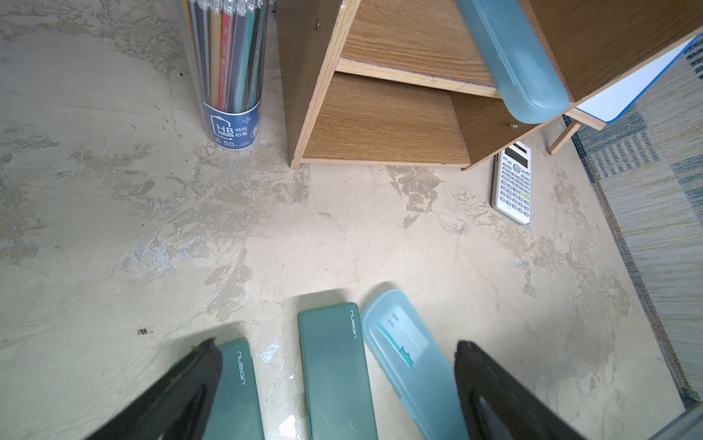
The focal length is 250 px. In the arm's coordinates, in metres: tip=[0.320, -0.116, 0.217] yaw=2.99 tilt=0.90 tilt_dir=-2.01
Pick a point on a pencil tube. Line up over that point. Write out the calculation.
Pencil tube: pixel (216, 32)
Going straight down, the gripper lands at: (278, 329)
Gap right in the image ≈ -0.081 m
Gap up in the image ≈ 0.192 m
Image right, in the arm's axes = (cos(yaw), sin(yaw)) = (cos(2.99), sin(2.99)) = (-0.989, 0.151)
Image up, in the arm's axes = (-sin(yaw), cos(yaw)) = (-0.151, -0.989)
Move = gap right × image right + gap up × image up = -0.081 × (-0.989, 0.151) + 0.192 × (-0.151, -0.989) = (0.051, -0.202) m
New position = tip + move = (0.320, -0.116) + (0.051, -0.202) = (0.371, -0.318) m
Distance to move = √(0.051² + (-0.202)²) = 0.208 m
Already lined up (within 0.02 m)? 0.208 ≥ 0.02, so no
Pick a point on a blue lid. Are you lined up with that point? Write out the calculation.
Blue lid: pixel (413, 362)
Going straight down, the gripper lands at: (278, 329)
Gap right in the image ≈ 0.159 m
Gap up in the image ≈ -0.035 m
Image right, in the arm's axes = (cos(yaw), sin(yaw)) = (cos(2.99), sin(2.99)) = (-0.989, 0.151)
Image up, in the arm's axes = (-sin(yaw), cos(yaw)) = (-0.151, -0.989)
Move = gap right × image right + gap up × image up = 0.159 × (-0.989, 0.151) + (-0.035) × (-0.151, -0.989) = (-0.152, 0.059) m
New position = tip + move = (0.320, -0.116) + (-0.152, 0.059) = (0.168, -0.057) m
Distance to move = √((-0.152)² + 0.059²) = 0.163 m
Lined up (within 0.02 m)? 0.163 ≥ 0.02, so no
